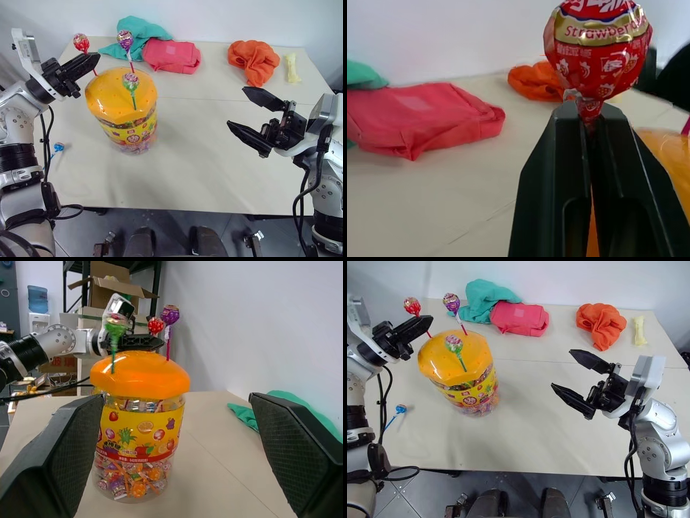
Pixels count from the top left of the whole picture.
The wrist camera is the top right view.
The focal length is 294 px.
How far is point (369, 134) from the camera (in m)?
0.36
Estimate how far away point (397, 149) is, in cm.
37.3
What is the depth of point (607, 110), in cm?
8.1
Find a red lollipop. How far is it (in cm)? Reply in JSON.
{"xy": [598, 40], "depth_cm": 6.8}
